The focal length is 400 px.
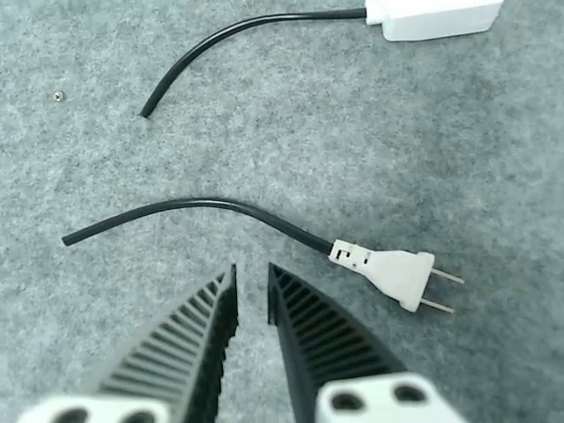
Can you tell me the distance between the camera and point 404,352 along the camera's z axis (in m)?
0.148

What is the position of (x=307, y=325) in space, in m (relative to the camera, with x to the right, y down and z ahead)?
(0.009, 0.029, 0.098)

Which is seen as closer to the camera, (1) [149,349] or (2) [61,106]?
(1) [149,349]

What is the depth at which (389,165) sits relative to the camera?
159mm

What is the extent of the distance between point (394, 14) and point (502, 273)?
0.105 meters

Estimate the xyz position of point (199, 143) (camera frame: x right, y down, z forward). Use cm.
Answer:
(-3.1, -2.7, 16.8)

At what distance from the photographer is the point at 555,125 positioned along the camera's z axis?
0.503 ft

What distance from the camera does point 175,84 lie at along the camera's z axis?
6.90 inches

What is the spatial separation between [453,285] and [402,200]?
37 mm

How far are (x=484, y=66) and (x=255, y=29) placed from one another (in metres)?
0.095

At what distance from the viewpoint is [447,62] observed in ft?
0.528

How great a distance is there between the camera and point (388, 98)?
16.2 cm

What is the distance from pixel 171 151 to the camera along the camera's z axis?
6.66 inches

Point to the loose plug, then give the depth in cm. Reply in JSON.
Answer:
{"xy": [391, 271], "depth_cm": 13.8}

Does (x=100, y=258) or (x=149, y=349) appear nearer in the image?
(x=149, y=349)

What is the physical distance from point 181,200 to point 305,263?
0.056 m

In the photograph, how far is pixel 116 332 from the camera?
0.520 feet

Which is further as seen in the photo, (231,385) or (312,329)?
(231,385)
